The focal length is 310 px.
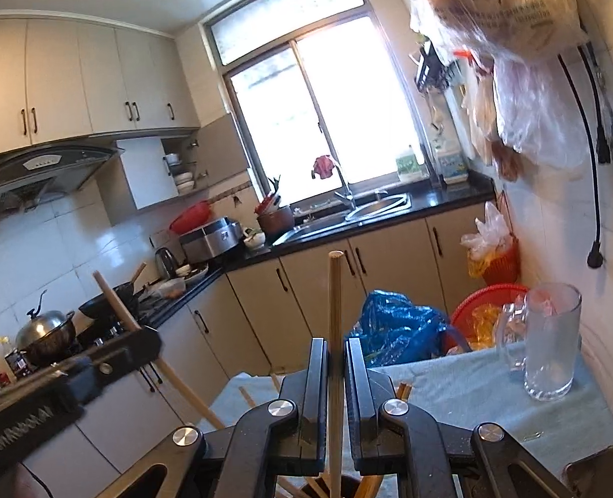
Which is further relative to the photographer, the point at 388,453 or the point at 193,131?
the point at 193,131

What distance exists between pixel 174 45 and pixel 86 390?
2.578m

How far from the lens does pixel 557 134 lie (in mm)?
372

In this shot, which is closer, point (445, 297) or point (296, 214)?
point (445, 297)

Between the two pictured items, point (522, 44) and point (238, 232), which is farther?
point (238, 232)

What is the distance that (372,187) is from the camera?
74.09 inches

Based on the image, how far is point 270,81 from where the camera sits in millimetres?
1903

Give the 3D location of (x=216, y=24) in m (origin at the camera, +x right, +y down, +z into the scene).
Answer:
(-0.731, -1.754, 1.850)

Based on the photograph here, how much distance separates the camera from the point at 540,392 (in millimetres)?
300

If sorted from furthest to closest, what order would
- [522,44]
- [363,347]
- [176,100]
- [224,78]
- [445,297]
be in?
[224,78] > [176,100] > [445,297] > [363,347] > [522,44]

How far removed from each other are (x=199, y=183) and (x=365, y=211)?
1278 millimetres

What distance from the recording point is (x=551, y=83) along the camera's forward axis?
34.2cm

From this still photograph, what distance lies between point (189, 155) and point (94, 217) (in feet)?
2.855

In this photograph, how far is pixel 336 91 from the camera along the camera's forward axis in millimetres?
1783

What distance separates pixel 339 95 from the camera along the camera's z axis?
5.860ft

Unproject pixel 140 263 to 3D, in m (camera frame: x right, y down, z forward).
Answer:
(-1.059, 0.075, 1.744)

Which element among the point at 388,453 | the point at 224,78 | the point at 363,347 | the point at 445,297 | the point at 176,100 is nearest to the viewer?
the point at 388,453

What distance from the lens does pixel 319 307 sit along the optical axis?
5.156 ft

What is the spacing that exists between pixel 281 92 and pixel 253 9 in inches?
30.41

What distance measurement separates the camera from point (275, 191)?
182.2 centimetres

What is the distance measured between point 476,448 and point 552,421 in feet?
1.239

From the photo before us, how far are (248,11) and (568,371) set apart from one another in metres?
2.579

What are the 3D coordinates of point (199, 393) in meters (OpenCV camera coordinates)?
(-0.506, 0.660, 1.249)
